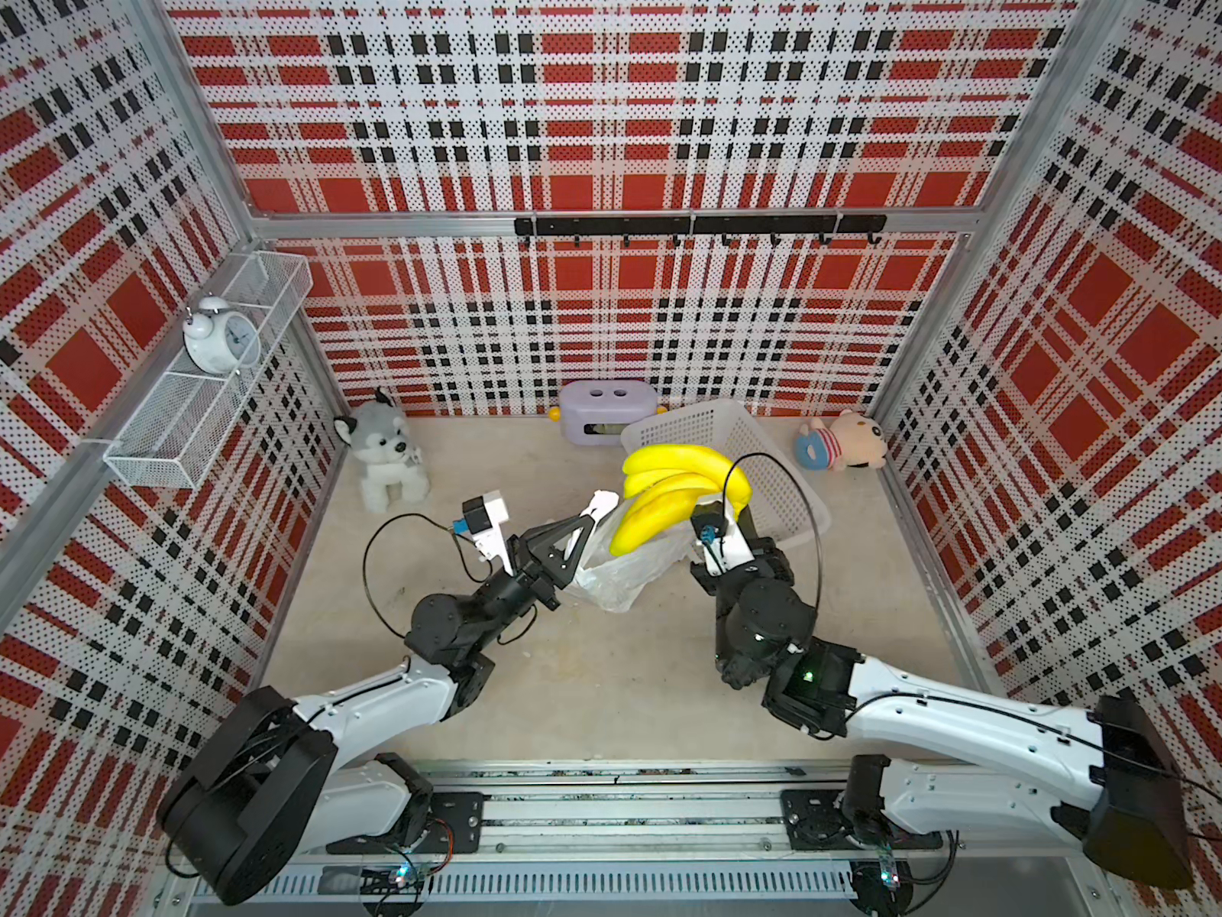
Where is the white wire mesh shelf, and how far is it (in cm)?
(176, 431), 70.7 cm
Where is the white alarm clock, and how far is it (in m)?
(221, 340), 0.707 m
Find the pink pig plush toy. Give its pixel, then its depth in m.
(853, 440), 1.105 m
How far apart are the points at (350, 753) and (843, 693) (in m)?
0.446
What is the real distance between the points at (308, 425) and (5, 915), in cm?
79.2
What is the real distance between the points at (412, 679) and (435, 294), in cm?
72.1
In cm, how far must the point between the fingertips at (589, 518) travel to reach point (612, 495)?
3.9
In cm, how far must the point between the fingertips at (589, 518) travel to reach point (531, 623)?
15.1
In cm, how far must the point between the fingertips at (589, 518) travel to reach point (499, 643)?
19.7
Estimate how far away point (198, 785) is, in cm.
42.9
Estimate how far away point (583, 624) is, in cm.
93.7
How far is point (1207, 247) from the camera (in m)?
0.606
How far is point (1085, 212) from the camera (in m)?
0.754
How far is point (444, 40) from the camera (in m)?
0.735
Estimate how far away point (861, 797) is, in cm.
65.1
